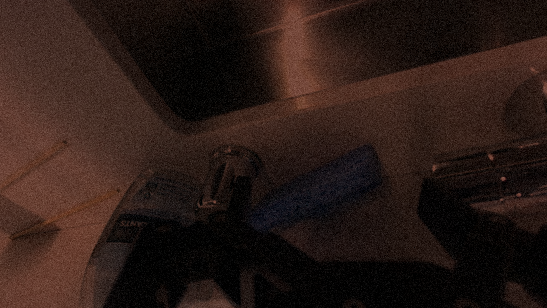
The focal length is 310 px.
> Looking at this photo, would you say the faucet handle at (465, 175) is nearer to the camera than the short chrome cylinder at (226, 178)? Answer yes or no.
Yes.
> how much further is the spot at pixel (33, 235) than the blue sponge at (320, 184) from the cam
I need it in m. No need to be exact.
Approximately 0.20 m.
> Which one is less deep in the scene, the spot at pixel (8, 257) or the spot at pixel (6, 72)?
The spot at pixel (6, 72).
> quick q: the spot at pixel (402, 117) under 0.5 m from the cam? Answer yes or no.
Yes.
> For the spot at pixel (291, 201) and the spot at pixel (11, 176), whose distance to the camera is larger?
The spot at pixel (11, 176).
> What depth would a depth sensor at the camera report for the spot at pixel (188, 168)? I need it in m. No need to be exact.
Approximately 0.30 m.
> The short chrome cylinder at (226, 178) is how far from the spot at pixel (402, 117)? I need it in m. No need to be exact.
Approximately 0.15 m.
